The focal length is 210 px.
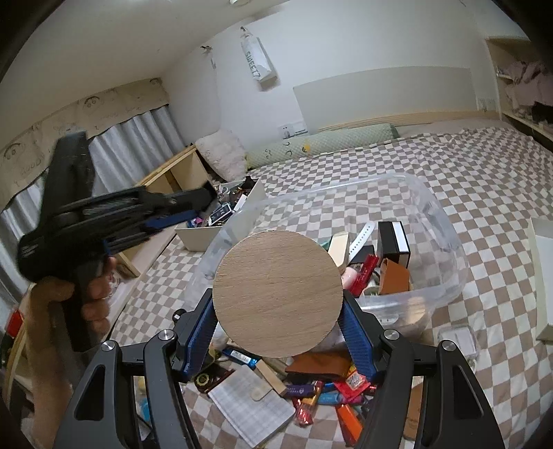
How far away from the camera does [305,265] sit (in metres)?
0.101

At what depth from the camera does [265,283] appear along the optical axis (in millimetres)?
99

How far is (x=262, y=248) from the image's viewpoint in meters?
0.105

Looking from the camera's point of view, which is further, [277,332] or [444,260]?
[444,260]

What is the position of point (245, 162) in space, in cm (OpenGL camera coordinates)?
(-19.8, 45.0, -122.7)

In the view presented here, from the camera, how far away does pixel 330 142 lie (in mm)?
1044

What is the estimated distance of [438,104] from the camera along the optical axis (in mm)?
788

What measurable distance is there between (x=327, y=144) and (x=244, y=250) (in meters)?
1.110

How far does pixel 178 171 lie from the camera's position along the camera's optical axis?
1145 mm

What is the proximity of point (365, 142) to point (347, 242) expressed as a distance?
33.49 inches

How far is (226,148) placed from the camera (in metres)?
1.114

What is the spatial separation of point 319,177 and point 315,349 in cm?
72.7

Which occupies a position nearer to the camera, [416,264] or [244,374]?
[244,374]

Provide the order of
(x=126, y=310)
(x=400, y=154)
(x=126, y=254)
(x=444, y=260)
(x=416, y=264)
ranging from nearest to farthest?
(x=444, y=260)
(x=416, y=264)
(x=126, y=310)
(x=400, y=154)
(x=126, y=254)

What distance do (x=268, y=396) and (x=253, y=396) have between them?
0.083ft

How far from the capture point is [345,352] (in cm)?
29.5

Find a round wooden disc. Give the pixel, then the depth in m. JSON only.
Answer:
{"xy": [277, 293], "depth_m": 0.098}

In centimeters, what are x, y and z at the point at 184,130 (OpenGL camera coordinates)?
(-68.6, 77.9, -130.4)

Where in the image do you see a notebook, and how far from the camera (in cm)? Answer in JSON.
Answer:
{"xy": [252, 404], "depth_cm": 27.4}
